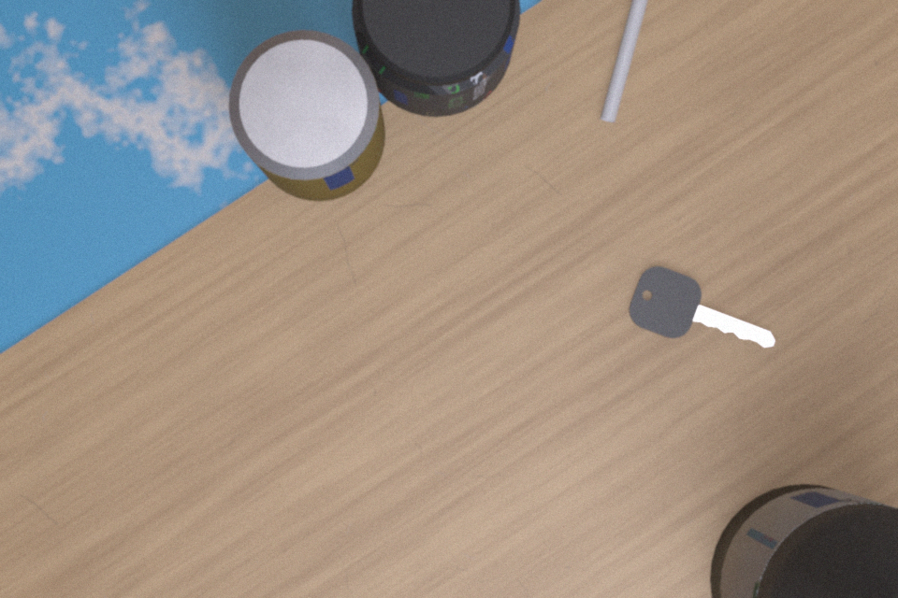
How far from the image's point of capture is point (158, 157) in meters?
1.077

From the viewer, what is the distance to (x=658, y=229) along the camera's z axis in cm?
107.5

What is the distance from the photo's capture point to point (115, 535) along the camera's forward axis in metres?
1.071

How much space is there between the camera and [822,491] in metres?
1.013

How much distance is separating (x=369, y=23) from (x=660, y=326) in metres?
0.192

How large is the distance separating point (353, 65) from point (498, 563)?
0.235m

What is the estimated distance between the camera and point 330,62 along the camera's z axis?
942mm

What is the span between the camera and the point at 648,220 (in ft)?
3.528

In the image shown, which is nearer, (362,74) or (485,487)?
(362,74)

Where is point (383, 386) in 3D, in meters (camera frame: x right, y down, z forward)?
(-0.026, 0.035, 1.073)

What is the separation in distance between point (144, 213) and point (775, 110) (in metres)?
0.257

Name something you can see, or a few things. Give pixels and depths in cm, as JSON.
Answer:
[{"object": "key", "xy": [682, 307], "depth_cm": 107.1}]

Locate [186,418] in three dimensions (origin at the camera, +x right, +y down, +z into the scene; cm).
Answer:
(-10.5, 4.8, 107.2)

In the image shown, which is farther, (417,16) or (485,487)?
(485,487)

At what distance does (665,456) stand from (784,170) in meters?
0.124

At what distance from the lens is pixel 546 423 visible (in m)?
1.073

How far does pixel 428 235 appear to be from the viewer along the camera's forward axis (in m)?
1.075
